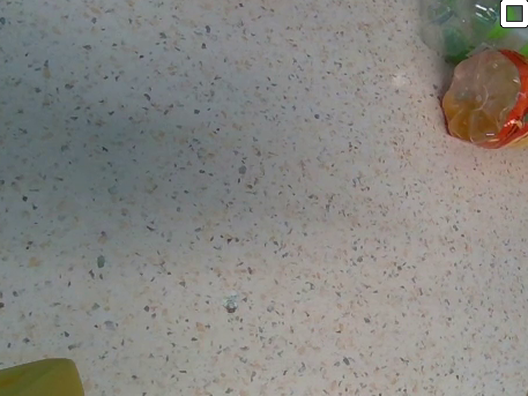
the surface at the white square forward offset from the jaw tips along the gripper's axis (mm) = 265
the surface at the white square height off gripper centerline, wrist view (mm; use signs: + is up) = 61
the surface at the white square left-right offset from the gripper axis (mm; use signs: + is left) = -140
